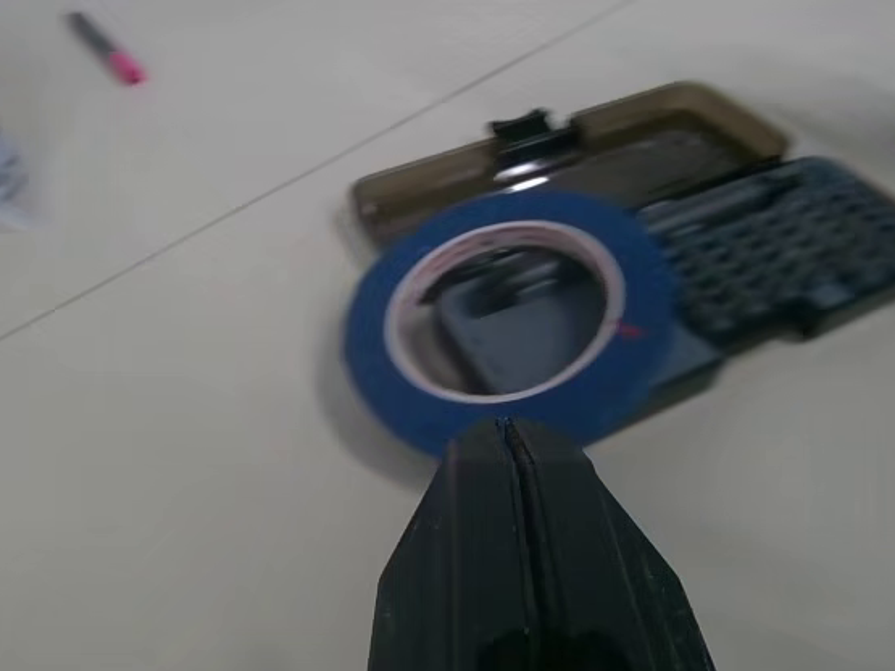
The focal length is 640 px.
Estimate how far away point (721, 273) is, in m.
0.246
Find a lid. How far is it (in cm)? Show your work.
Pixel: (644, 149)
Endpoints: (355, 204), (767, 123)
Apparent span = sqrt((767 - 355)^2 + (204 - 123)^2) = 420 px
True span ≈ 21.0 cm
Depth = focal length * true span / apparent span = 640 * 21.0 / 420 = 32.0 cm
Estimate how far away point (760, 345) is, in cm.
23.6
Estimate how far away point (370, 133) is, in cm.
36.2
